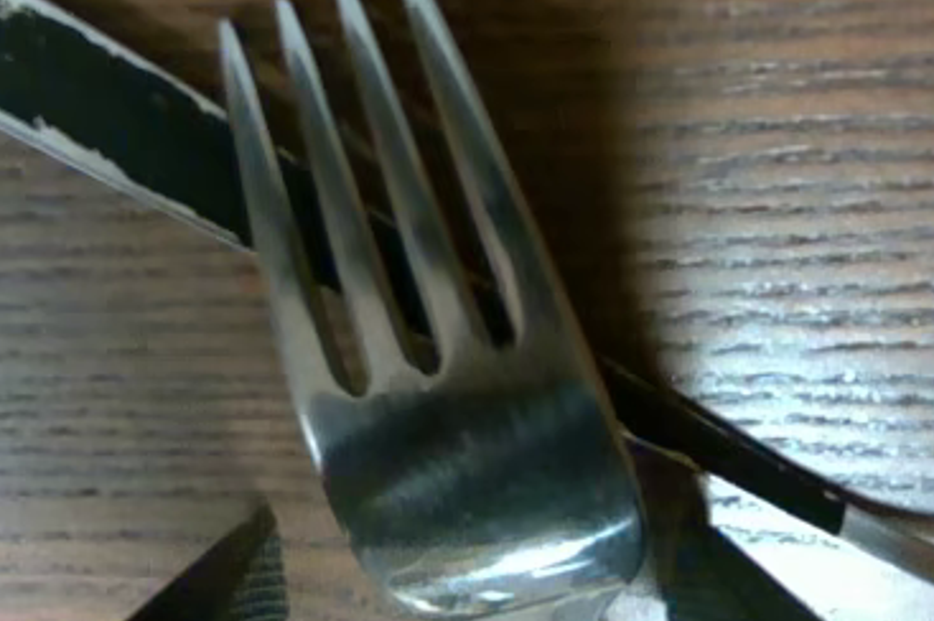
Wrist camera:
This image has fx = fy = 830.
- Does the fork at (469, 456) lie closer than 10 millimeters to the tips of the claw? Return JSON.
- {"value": false}
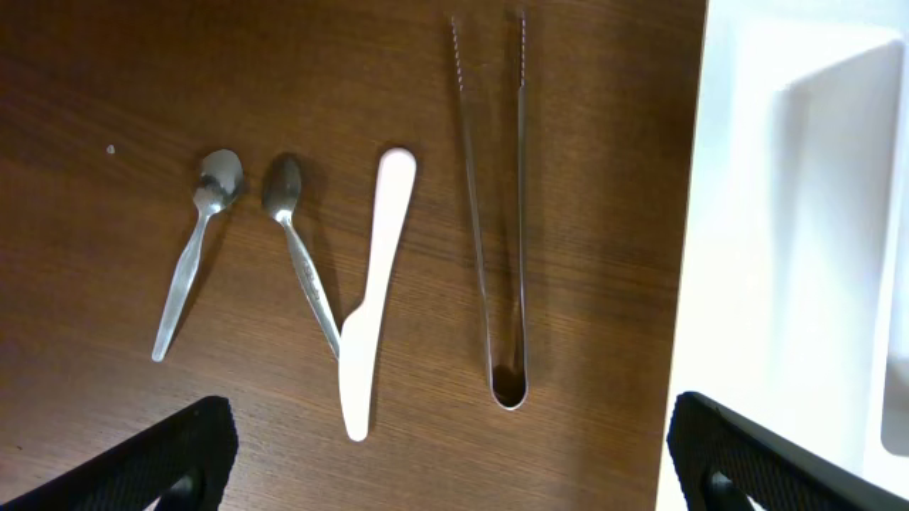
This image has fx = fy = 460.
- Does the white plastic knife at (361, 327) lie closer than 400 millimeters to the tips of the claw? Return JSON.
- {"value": true}
